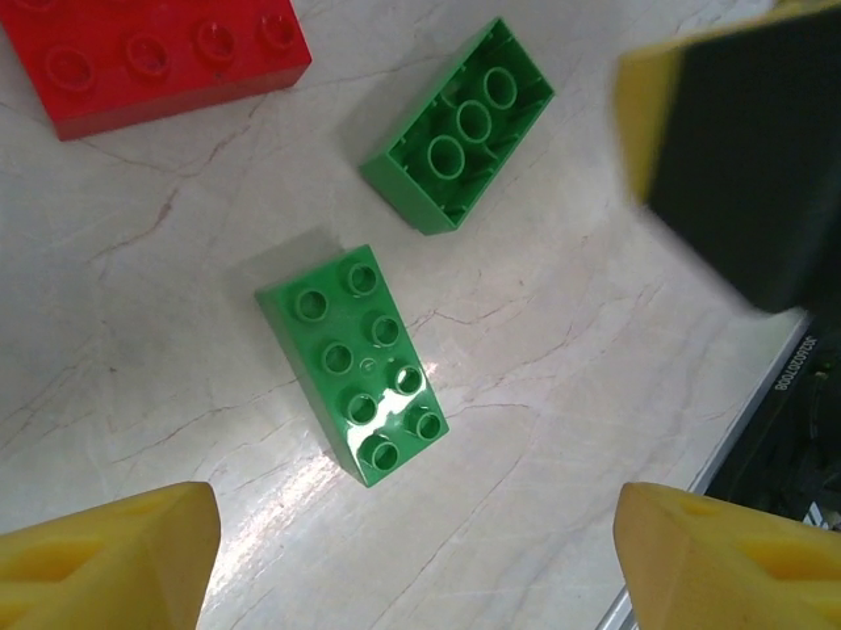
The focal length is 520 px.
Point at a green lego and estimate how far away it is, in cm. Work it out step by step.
Location: (334, 318)
Edge pixels: (312, 271), (399, 465)
Span in pixels = sqrt((399 - 312)^2 + (465 - 271)^2) = 213 px
Physical span: about 6.1 cm
Depth = focal length * physical span / span in pixels = 520 * 6.1 / 213 = 14.9 cm
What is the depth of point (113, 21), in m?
0.113
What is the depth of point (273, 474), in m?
0.154
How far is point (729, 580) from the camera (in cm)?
6.2
